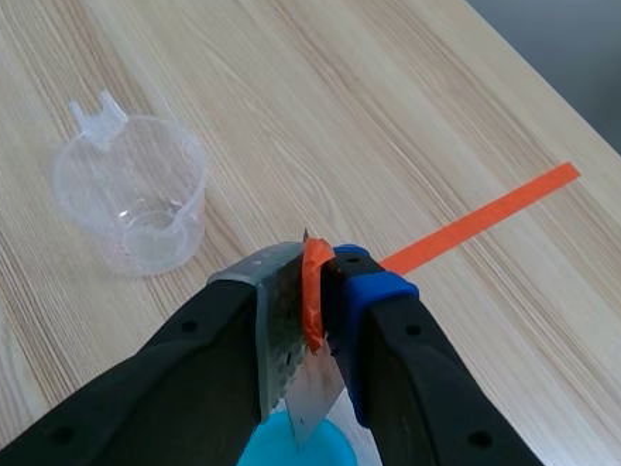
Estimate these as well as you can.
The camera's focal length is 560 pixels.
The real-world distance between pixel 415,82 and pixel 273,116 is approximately 6.2 inches.
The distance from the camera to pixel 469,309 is 17.4 inches.
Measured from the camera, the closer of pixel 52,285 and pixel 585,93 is pixel 52,285.
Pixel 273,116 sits 20.6 inches from the camera.
